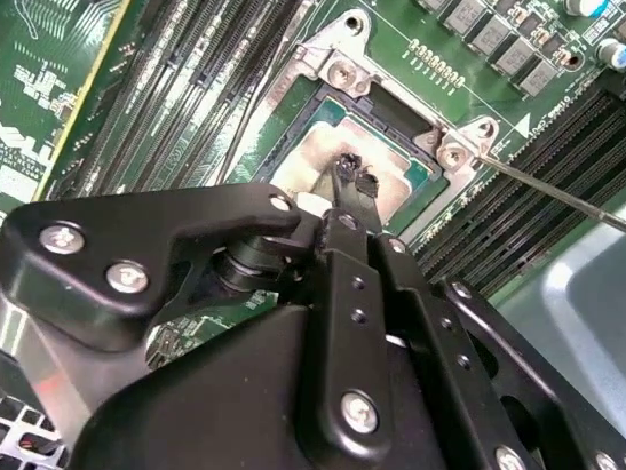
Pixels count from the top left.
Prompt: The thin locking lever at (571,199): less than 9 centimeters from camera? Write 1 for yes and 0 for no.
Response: 0

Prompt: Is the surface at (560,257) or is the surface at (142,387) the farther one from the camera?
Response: the surface at (560,257)

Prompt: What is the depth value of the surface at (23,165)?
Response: 16.0 centimeters

